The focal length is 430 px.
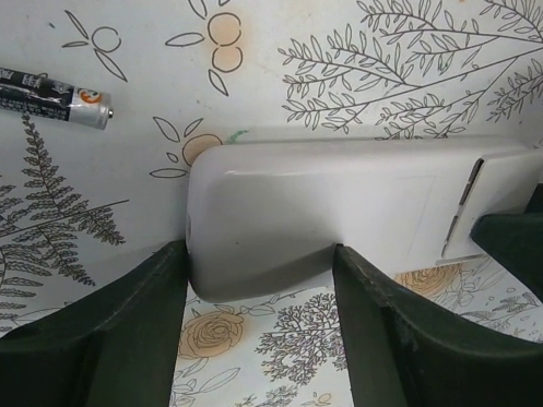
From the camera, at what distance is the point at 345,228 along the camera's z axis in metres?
0.146

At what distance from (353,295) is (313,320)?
3.30 inches

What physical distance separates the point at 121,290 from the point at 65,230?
4.7cm

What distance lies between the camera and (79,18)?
10.5cm

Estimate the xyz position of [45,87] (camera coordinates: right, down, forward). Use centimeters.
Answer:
(-5.5, -2.8, 10.3)

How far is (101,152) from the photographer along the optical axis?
4.85 inches

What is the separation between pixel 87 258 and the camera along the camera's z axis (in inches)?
5.49

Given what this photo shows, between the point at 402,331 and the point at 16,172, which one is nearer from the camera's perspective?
the point at 402,331

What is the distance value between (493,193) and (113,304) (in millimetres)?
141

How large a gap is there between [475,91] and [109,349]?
5.91 inches

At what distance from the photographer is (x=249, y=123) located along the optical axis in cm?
13.5

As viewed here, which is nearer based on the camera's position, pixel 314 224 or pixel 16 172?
pixel 16 172

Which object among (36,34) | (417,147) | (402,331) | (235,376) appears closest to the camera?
(402,331)

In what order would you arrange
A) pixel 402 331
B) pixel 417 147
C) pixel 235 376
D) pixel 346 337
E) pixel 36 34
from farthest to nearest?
1. pixel 235 376
2. pixel 417 147
3. pixel 346 337
4. pixel 36 34
5. pixel 402 331

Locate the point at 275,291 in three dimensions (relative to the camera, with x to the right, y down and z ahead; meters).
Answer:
(0.001, 0.031, 0.150)

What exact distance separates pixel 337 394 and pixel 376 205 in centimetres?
13.4

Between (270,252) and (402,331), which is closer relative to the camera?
(402,331)

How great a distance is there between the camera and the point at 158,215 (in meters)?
0.140

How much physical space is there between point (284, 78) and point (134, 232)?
6.9cm

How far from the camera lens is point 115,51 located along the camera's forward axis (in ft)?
0.366

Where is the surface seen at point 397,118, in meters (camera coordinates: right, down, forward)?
(0.045, -0.030, 0.153)

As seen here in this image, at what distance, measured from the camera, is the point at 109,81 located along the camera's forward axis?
0.376 ft

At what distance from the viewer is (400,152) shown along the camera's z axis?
0.469 ft
